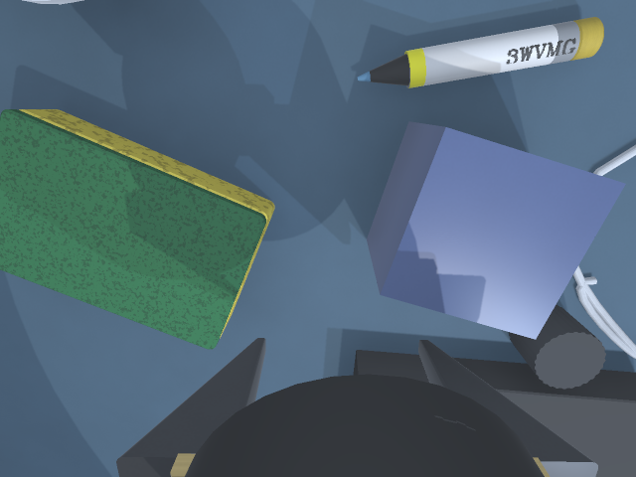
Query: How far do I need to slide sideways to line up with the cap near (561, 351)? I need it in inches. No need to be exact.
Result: right by 4
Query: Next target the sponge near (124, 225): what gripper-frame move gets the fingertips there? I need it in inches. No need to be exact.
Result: left by 4; up by 2; forward by 1
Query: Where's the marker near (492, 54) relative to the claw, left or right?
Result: right
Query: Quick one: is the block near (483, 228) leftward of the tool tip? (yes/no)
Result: No.
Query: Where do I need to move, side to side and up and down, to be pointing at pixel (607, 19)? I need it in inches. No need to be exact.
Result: right by 4; up by 5
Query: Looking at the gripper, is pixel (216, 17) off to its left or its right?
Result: left
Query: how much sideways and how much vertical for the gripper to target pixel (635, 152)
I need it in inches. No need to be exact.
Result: right by 5; up by 3
